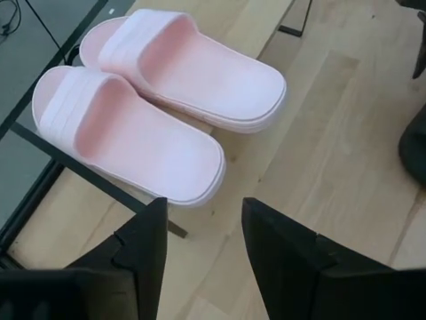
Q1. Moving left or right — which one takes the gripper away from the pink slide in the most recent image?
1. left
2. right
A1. 2

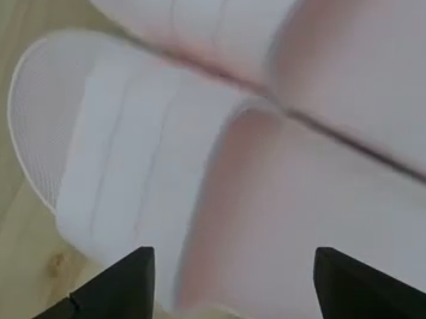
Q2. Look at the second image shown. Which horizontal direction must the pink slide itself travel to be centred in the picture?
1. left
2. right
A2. 1

